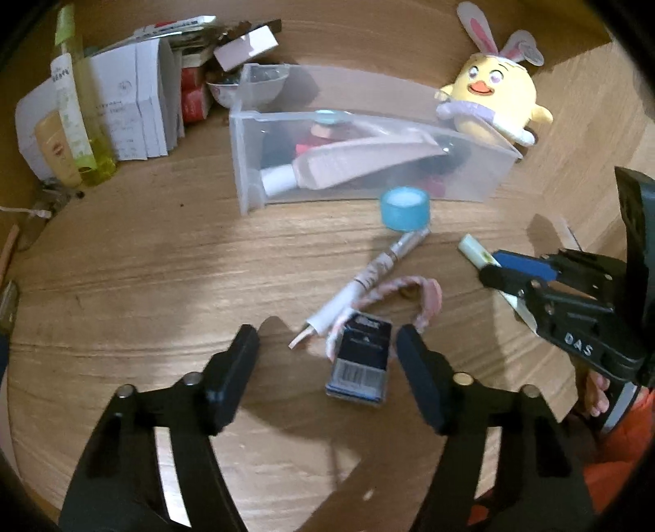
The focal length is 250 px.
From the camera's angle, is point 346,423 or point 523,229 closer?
point 346,423

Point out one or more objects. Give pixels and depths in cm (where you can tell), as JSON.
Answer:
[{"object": "pink hair band", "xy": [430, 303]}, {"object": "white pen", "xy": [369, 278], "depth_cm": 14.7}, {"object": "yellow-green bottle", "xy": [78, 115]}, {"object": "small dark box", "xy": [360, 362], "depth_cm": 11.5}, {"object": "small bowl", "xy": [254, 88], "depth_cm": 22.0}]

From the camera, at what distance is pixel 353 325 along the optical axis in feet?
0.43

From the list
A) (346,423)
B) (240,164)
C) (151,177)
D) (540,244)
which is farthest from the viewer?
(540,244)

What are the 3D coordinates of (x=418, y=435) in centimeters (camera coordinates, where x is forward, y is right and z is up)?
(10.7, 4.9, -9.2)

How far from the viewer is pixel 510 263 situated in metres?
0.17

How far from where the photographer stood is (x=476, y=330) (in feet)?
0.49

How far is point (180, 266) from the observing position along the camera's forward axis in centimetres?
14.5

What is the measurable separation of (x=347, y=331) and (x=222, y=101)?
0.968ft

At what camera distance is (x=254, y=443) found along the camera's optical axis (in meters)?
0.10

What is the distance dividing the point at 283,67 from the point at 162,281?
0.24m

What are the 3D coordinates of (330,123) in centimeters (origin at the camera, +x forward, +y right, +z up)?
(13.2, 0.2, 8.3)

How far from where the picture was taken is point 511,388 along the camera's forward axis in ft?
0.41

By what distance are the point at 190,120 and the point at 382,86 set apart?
23.5 centimetres

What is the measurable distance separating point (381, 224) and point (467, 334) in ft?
0.34

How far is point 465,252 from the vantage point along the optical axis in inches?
7.00

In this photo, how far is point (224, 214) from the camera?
0.17 metres

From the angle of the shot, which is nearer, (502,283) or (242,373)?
(242,373)
